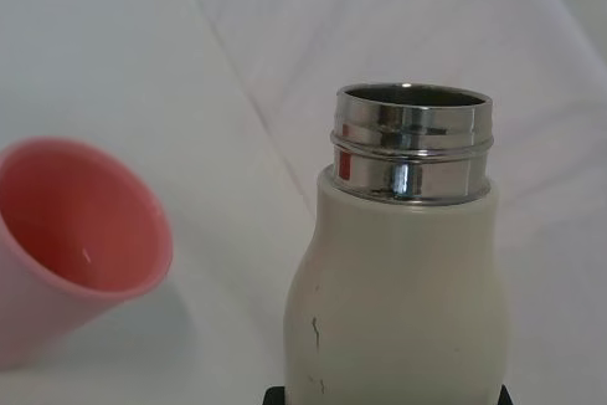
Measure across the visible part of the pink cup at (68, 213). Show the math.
Actual size ≈ 7.1 cm
Edges: (68, 141), (68, 331)
Size in pixels = 331 - 141 = 190 px
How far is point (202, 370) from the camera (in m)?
0.287
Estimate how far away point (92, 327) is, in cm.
24.5
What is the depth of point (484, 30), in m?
0.421
